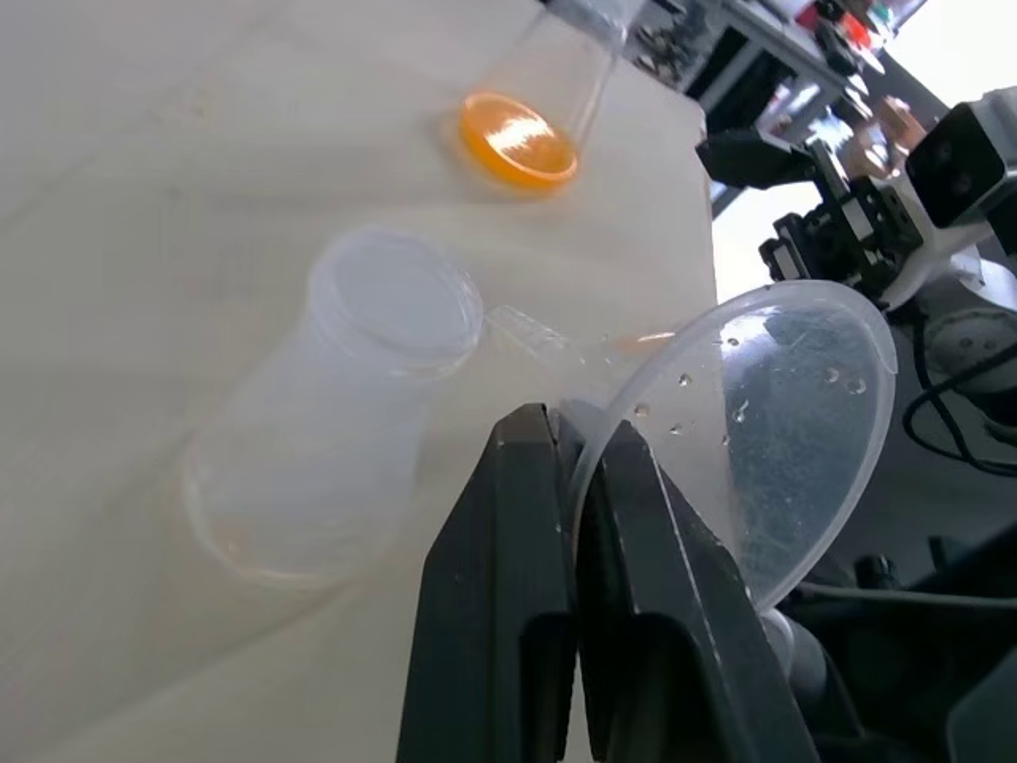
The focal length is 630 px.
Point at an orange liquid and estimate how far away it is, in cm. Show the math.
Location: (510, 139)
Edges: (463, 109), (568, 179)
Span in pixels = sqrt((568 - 463)**2 + (179 - 109)**2) = 126 px
Actual span ~ 8.5 cm
Depth = focal length * actual span / span in pixels = 630 * 8.5 / 126 = 42.5 cm
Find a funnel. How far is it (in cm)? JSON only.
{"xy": [760, 401], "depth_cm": 12.6}
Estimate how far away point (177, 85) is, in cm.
31.6
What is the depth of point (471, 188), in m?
0.382
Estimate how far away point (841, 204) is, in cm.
30.5
